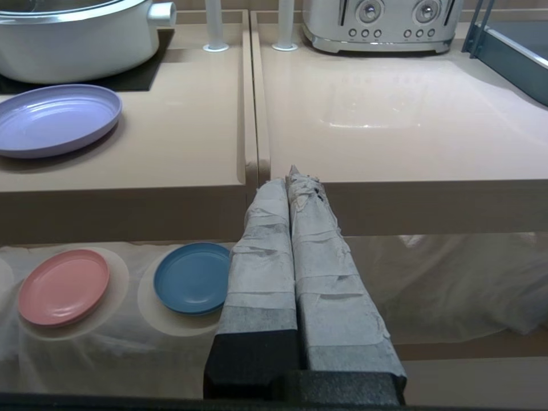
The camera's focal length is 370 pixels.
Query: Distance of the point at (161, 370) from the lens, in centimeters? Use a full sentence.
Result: The depth of the point at (161, 370) is 75.0 cm.
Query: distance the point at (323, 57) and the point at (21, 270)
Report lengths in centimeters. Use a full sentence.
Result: The 3D distance between the point at (323, 57) and the point at (21, 270) comes to 84.4 cm.
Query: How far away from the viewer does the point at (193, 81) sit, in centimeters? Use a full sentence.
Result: The range from the camera to the point at (193, 81) is 65.4 cm.
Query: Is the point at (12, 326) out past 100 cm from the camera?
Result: No.
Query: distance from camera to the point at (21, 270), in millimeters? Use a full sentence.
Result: Relative to the camera, the point at (21, 270) sits at a depth of 848 mm.
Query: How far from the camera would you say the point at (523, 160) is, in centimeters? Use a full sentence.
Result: In this image, the depth of the point at (523, 160) is roughly 48.6 cm.
